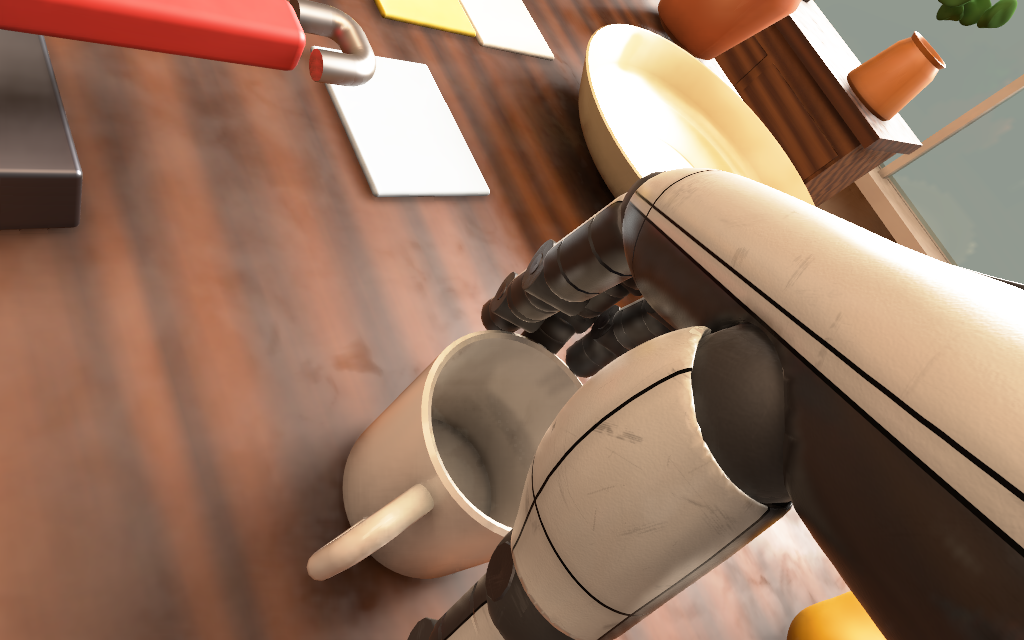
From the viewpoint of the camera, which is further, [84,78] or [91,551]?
[84,78]

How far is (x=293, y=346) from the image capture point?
0.309 m

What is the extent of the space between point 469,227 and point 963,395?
0.374m

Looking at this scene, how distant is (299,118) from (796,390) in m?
0.377

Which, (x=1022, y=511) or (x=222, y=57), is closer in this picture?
(x=1022, y=511)

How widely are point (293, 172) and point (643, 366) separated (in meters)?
0.316

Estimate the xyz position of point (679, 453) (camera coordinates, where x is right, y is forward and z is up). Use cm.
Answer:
(2.8, 9.9, -2.2)

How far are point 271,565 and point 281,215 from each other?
19.0 centimetres

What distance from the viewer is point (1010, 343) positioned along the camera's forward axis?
0.242ft

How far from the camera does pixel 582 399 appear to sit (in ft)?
0.380

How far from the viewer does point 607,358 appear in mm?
282

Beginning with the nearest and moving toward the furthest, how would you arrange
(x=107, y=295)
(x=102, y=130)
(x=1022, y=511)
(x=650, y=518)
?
1. (x=1022, y=511)
2. (x=650, y=518)
3. (x=107, y=295)
4. (x=102, y=130)

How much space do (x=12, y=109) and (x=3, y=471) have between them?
0.147 meters

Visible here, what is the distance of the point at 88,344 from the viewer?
0.258 metres

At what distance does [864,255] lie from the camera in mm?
96

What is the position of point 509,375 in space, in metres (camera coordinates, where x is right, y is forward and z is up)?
(-0.001, 0.288, -0.027)

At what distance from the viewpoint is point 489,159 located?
1.575 feet

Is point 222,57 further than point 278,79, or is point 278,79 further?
point 278,79

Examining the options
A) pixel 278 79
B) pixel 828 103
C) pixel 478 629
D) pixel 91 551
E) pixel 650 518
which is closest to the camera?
pixel 650 518

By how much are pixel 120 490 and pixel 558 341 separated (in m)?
0.194

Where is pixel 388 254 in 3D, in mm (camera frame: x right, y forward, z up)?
(-78, 374, 41)

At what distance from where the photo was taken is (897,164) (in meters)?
2.446

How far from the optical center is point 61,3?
0.230 meters
